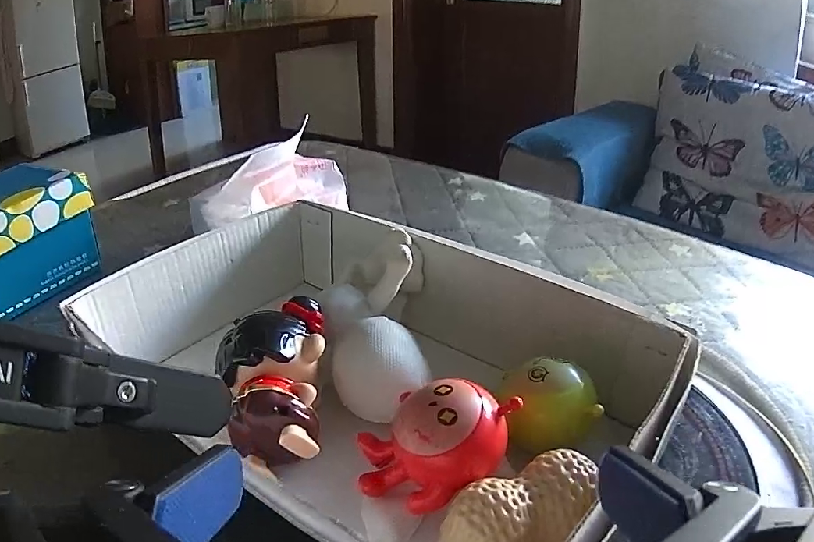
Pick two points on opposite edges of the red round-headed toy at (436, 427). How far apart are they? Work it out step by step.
Real size ~ 5.8 cm
Opposite edges: (408, 509), (454, 378)
Size in pixels = sqrt((454 - 408)**2 + (509 - 378)**2) = 139 px
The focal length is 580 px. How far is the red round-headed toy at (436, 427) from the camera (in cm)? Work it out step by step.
Distance = focal length * real size / size in pixels = 580 * 5.8 / 139 = 24.2 cm
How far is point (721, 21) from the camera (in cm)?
153.0
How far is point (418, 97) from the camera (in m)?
2.503
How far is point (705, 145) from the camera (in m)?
1.386
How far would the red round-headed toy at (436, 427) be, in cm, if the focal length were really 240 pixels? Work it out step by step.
Distance = focal length * real size / size in pixels = 240 * 5.8 / 139 = 10.0 cm
